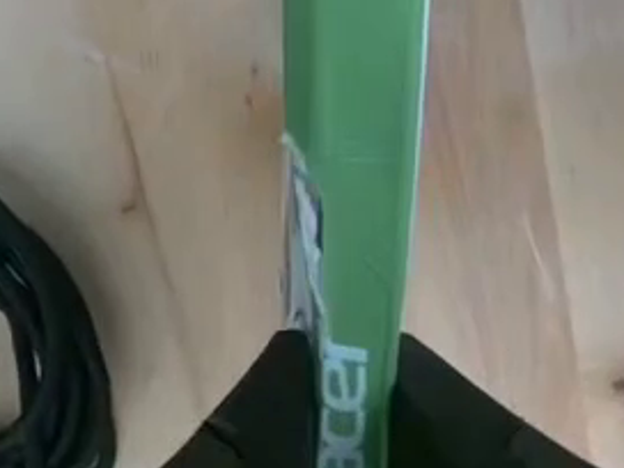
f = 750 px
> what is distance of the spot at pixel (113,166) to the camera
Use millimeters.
177 millimeters
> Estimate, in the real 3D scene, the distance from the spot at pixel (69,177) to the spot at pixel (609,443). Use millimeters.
143 millimeters
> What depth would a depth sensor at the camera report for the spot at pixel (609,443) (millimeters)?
177 millimeters
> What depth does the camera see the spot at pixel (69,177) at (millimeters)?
179 millimeters
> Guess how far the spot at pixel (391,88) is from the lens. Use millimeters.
76 millimeters
